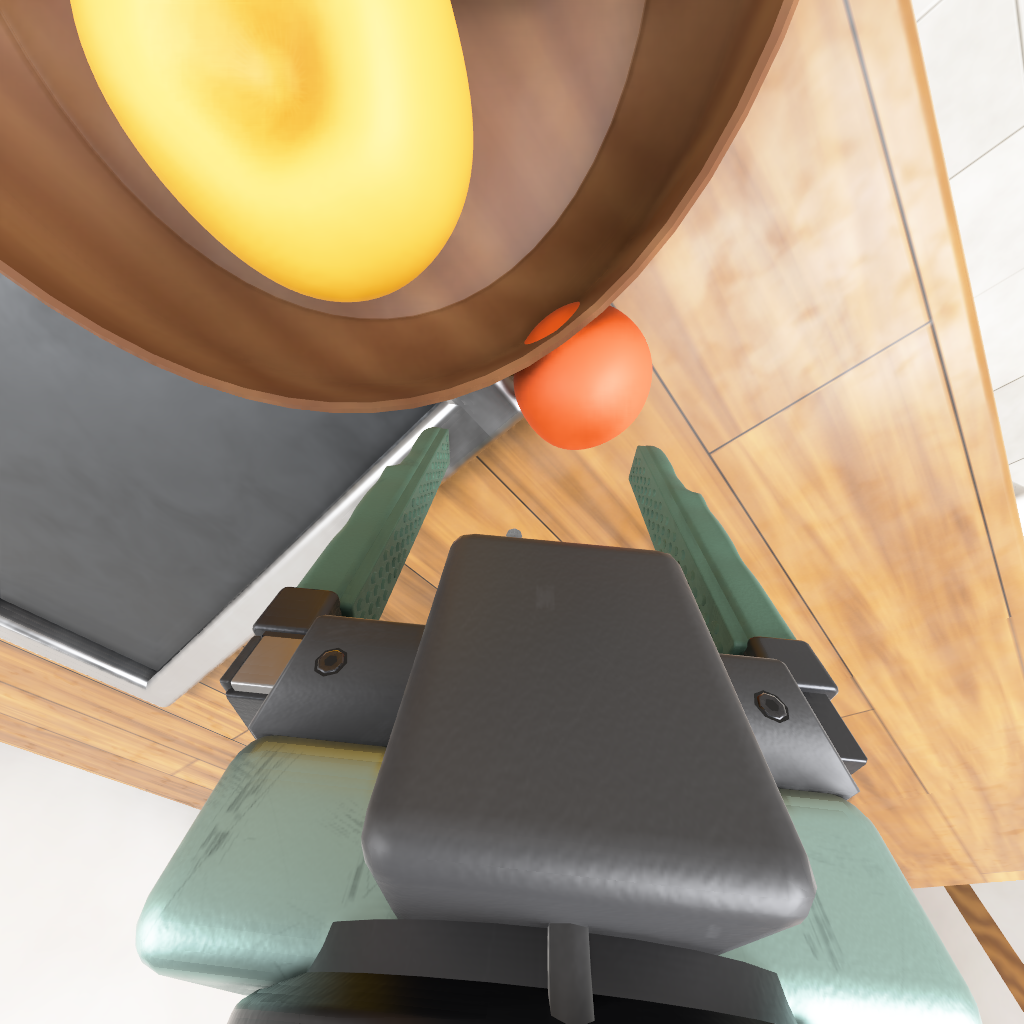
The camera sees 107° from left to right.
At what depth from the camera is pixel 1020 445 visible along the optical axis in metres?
1.133

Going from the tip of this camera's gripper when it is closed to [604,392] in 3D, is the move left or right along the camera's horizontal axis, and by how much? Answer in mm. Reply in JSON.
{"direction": "right", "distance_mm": 29}

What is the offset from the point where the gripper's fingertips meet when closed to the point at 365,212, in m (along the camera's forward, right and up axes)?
(-0.069, -0.051, 0.052)

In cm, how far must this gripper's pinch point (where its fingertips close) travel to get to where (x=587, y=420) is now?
3.0

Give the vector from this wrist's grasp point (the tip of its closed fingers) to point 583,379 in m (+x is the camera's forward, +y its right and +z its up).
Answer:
(0.000, 0.019, 0.033)

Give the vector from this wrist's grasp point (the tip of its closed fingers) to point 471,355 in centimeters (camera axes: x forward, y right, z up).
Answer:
(3.8, -3.5, 5.9)

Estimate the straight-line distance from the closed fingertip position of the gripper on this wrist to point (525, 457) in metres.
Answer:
0.134

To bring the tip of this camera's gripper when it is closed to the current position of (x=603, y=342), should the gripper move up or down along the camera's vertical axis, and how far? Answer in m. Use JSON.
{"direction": "up", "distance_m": 0.048}

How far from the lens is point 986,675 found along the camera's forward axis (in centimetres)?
41.0

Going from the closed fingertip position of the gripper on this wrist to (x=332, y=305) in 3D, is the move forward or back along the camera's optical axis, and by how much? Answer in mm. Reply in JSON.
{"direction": "forward", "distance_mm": 43}

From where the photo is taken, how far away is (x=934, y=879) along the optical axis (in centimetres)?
79.1

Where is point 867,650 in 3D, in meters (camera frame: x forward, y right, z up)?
(0.400, 0.380, -0.148)

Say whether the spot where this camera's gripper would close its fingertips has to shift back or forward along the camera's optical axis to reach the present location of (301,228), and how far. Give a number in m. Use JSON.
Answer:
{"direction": "back", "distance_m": 0.069}

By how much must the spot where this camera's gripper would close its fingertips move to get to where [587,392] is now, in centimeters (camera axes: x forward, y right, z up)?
(0.1, 2.1, 2.8)

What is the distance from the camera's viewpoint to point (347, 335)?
20.9 centimetres

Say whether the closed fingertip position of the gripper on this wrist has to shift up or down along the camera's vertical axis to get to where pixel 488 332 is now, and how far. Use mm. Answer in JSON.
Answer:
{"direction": "up", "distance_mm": 72}

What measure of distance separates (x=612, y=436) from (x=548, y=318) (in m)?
0.066

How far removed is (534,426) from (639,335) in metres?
0.064

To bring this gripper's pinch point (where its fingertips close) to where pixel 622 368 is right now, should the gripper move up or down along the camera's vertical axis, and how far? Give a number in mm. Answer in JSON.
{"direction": "up", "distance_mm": 38}

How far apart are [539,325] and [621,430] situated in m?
0.066
